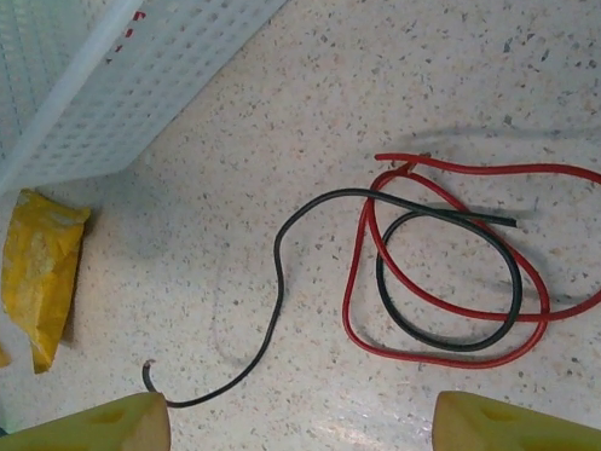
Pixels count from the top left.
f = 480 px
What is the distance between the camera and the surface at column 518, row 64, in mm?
200 millimetres
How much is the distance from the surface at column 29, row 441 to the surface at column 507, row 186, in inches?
7.4 inches
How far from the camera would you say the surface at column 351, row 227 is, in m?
0.245 metres
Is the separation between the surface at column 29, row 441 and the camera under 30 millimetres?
no
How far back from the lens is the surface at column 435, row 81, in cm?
22.1 centimetres
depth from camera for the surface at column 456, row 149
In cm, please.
21.4 centimetres
